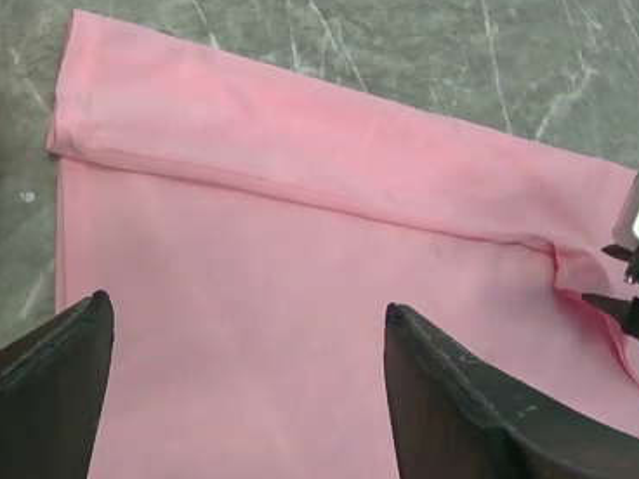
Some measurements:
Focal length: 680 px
<question>Along the viewing direction, how far away is the point at (65, 87) (cm)? Roughly is fine. Answer in JSON.</question>
<answer>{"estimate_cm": 36}</answer>
<question>From where the camera sits, does the point at (426, 401) lie nearer than the point at (146, 427)? Answer in JSON.</question>
<answer>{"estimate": true}</answer>
<question>Q: distance between the point at (414, 337) and the point at (65, 87) (cm)? Roughly is fine. Answer in JSON.</question>
<answer>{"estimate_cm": 30}</answer>
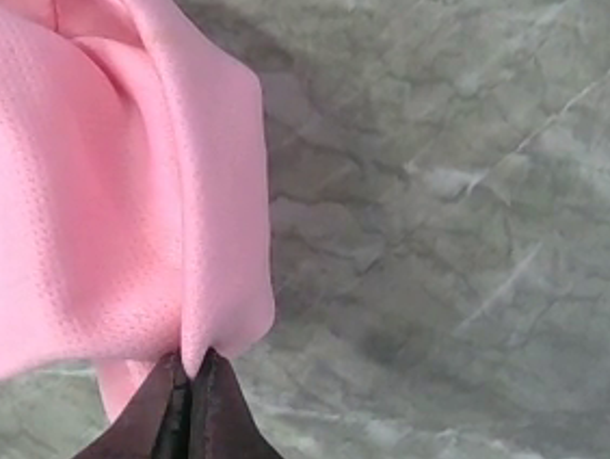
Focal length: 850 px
<question>Along the viewing direction, how far away is the point at (574, 193) (cm)? Roughly is fine. Answer in JSON.</question>
<answer>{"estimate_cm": 20}</answer>
<question>From where the camera sits, does the point at (40, 53) lie nearer than the point at (383, 308)? Answer in JSON.</question>
<answer>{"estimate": true}</answer>
<question>Q: distance between the point at (319, 247) and the point at (195, 405) (cm)? Roughly is fine. Answer in JSON.</question>
<answer>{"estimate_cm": 10}</answer>
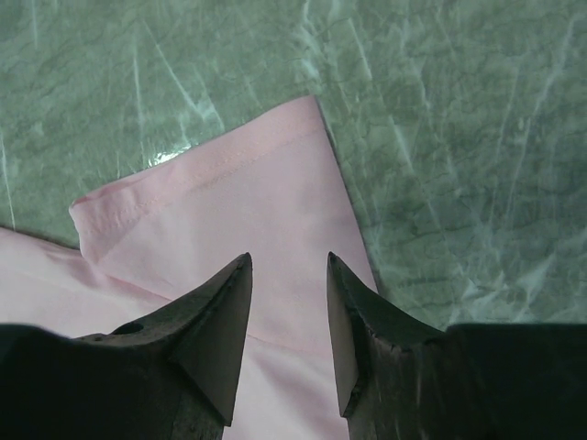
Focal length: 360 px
<question>Along the viewing direction, how far away is the point at (445, 150) (cm)? Roughly is fine. Answer in JSON.</question>
<answer>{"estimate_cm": 15}</answer>
<question>From where the camera sits, does the point at (198, 303) lie nearer than the point at (42, 210)? Answer in JSON.</question>
<answer>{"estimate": true}</answer>
<question>Q: distance between the point at (198, 303) and the point at (227, 359) (cm)? Roughly is fine. Answer in JSON.</question>
<answer>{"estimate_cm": 2}</answer>
